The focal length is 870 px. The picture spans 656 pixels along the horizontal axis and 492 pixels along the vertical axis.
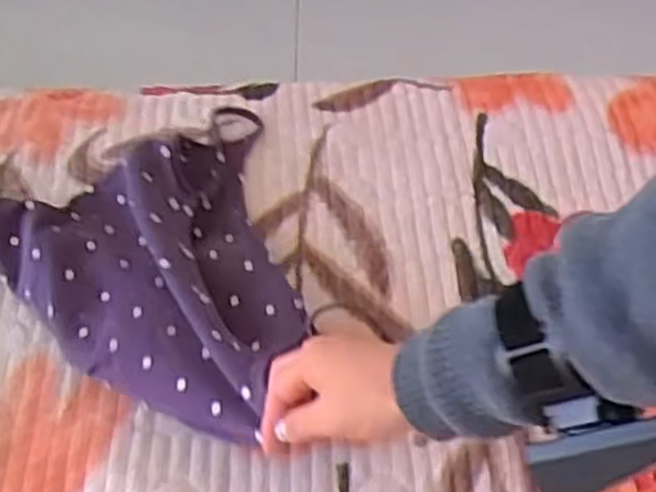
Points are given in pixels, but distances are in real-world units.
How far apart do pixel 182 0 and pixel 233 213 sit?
112.4 centimetres

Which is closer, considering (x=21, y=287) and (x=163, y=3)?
(x=21, y=287)

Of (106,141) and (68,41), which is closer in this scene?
(106,141)

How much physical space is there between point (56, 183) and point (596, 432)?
511mm

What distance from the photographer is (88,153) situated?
0.74m

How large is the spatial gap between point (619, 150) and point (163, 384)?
0.44 metres

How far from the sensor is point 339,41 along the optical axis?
180.8 centimetres

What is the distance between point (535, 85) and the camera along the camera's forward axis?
2.674 ft

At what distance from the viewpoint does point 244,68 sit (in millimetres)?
1842

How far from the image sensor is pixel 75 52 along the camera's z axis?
5.734 ft

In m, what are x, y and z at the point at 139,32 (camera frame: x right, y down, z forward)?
(-0.374, -0.424, 1.742)

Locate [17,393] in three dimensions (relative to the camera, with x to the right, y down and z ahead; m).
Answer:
(-0.220, 0.105, 0.625)

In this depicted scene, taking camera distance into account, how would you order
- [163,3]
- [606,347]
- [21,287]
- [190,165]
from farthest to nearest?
[163,3] → [190,165] → [21,287] → [606,347]

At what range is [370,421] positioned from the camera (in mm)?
456

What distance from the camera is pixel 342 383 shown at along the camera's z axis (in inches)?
18.30

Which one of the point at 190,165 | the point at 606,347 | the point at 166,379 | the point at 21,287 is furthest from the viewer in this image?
the point at 190,165

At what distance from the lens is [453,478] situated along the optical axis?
584mm

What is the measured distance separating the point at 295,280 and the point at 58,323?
176 millimetres

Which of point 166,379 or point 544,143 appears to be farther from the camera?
point 544,143

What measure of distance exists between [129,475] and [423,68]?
145.7cm

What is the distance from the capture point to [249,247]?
2.132 ft

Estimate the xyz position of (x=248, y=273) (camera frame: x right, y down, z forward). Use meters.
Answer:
(-0.058, 0.020, 0.639)

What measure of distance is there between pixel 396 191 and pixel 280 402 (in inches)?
10.99
